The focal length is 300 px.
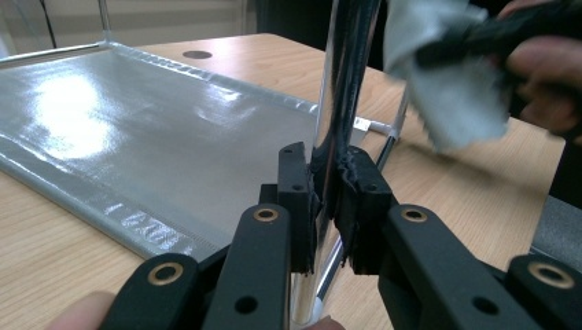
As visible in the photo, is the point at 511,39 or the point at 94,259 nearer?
the point at 94,259

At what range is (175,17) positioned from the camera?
157.5cm

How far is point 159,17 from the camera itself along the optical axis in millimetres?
1524

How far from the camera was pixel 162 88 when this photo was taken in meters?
0.381

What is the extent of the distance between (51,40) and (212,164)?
1.488 meters

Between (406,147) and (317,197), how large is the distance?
26.3 cm

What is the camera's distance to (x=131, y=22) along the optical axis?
144.5cm

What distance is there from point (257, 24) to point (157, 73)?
1382 millimetres

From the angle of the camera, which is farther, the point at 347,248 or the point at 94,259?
the point at 94,259

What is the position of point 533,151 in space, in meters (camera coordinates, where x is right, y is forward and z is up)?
(0.291, 0.354, 0.016)

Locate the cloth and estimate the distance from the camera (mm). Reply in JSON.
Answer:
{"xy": [452, 88], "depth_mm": 264}

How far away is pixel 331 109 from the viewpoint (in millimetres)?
84

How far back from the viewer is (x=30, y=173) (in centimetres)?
22.5

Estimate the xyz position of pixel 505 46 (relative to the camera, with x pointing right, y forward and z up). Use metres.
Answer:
(0.162, 0.223, 0.090)

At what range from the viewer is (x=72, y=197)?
21.1 centimetres

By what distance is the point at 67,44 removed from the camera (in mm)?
1315

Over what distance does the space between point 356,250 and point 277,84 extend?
387 mm

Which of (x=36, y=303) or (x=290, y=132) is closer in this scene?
(x=36, y=303)
